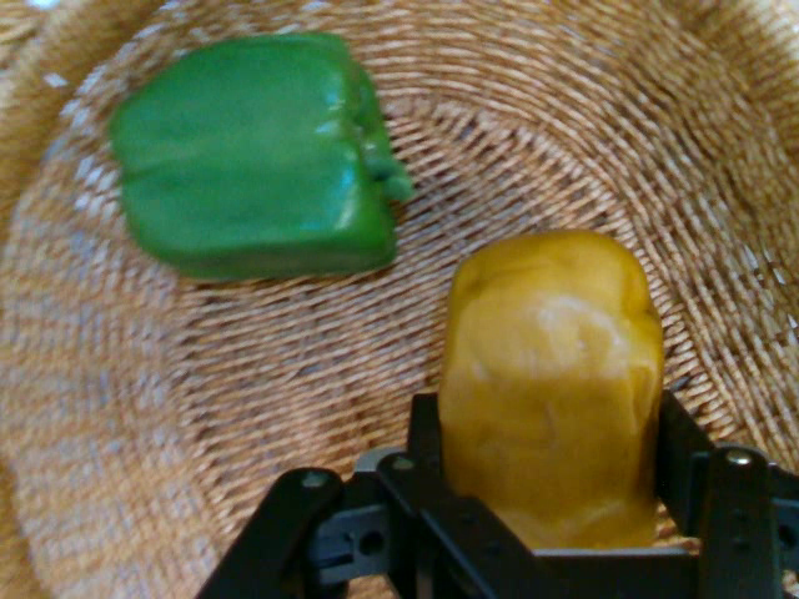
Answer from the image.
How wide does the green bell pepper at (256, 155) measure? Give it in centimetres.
approximately 7.9 cm
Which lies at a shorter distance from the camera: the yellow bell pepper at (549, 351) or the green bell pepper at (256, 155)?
the yellow bell pepper
